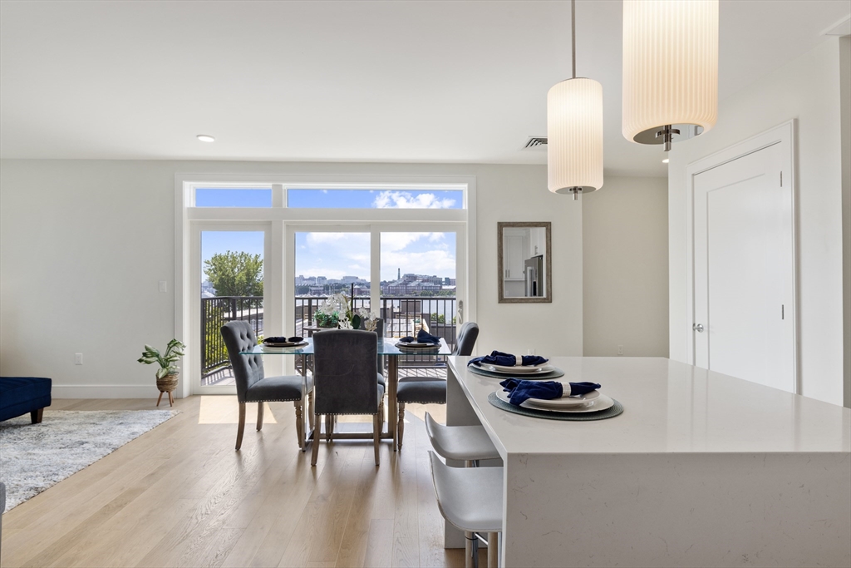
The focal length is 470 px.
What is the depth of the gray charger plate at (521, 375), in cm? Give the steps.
Edge pixels: (468, 370), (563, 375)
True span: about 33.2 cm
Apparent span = sqrt((563 - 468)^2 + (375 - 370)^2) = 95 px
Distance = focal length * true span / apparent span = 470 * 33.2 / 95 = 164.3 cm
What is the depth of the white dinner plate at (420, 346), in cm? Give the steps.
Edge pixels: (395, 345), (440, 346)
True span: about 32.0 cm
Apparent span = sqrt((440 - 395)^2 + (346 - 345)^2) = 45 px
Distance = focal length * true span / apparent span = 470 * 32.0 / 45 = 334.2 cm
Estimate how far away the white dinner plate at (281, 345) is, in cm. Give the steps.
Edge pixels: (260, 345), (309, 344)
True span: about 34.9 cm
Apparent span = sqrt((309 - 260)^2 + (345 - 344)^2) = 49 px
Distance = focal length * true span / apparent span = 470 * 34.9 / 49 = 334.8 cm
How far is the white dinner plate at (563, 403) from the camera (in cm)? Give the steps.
Edge pixels: (501, 400), (613, 401)
True span: about 27.8 cm
Apparent span = sqrt((613 - 501)^2 + (401 - 400)^2) = 112 px
Distance = focal length * true span / apparent span = 470 * 27.8 / 112 = 116.7 cm
